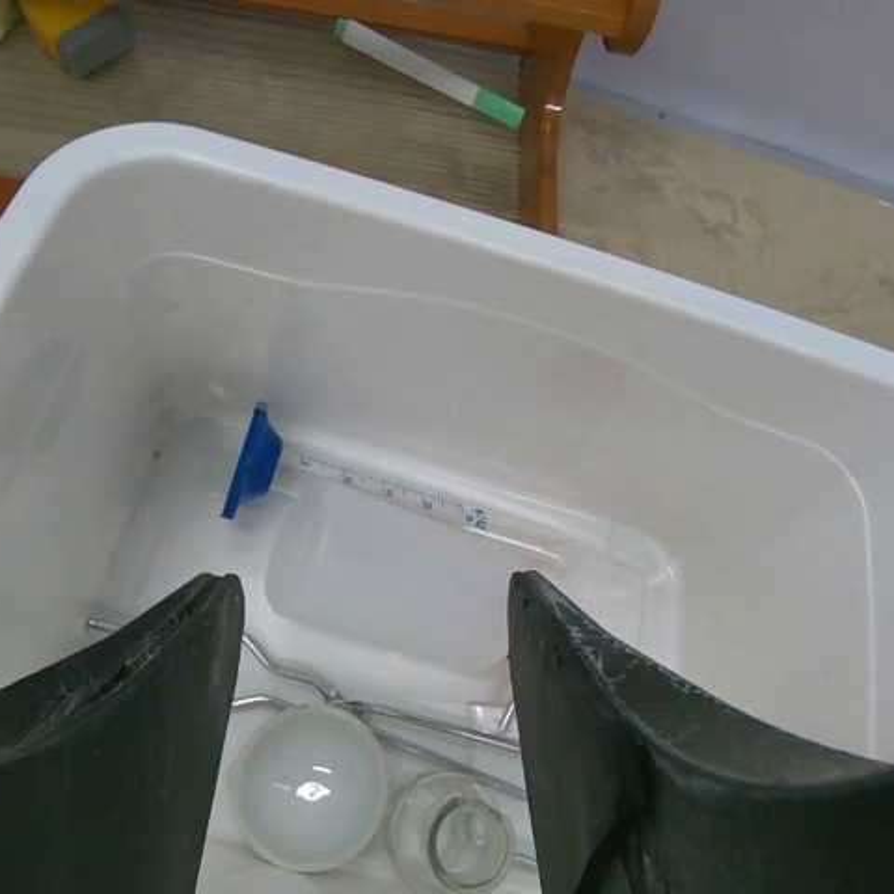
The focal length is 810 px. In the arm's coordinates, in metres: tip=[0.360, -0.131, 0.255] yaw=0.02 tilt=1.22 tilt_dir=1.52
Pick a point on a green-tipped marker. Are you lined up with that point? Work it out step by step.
Green-tipped marker: at (354, 36)
Going straight down, the gripper lands at: (290, 695)
Offset right in the picture ≈ 0.013 m
Offset up in the picture ≈ 0.366 m
Picture right, in the arm's axes = (cos(yaw), sin(yaw)) = (cos(0.02), sin(0.02)) = (1.000, 0.020)
Picture up, in the arm's axes = (-sin(yaw), cos(yaw)) = (-0.020, 1.000)
Move = offset right · picture right + offset up · picture up = 0.013 · (1.000, 0.020) + 0.366 · (-0.020, 1.000) = (0.006, 0.366) m
New position = tip + move = (0.360, -0.131) + (0.006, 0.366) = (0.366, 0.235) m
Length of the move = √(0.006² + 0.366²) = 0.366 m
Lined up (within 0.02 m)? 0.366 ≥ 0.02, so no
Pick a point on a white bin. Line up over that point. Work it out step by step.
White bin: at (755, 466)
Going straight down, the gripper lands at: (290, 695)
Offset right in the picture ≈ 0.179 m
Offset up in the picture ≈ 0.084 m
Picture right, in the arm's axes = (cos(yaw), sin(yaw)) = (cos(0.02), sin(0.02)) = (1.000, 0.020)
Picture up, in the arm's axes = (-sin(yaw), cos(yaw)) = (-0.020, 1.000)
Move = offset right · picture right + offset up · picture up = 0.179 · (1.000, 0.020) + 0.084 · (-0.020, 1.000) = (0.177, 0.088) m
New position = tip + move = (0.360, -0.131) + (0.177, 0.088) = (0.537, -0.043) m
Length of the move = √(0.177² + 0.088²) = 0.198 m
Lined up before moving (within 0.02 m)? 0.198 ≥ 0.02, so no
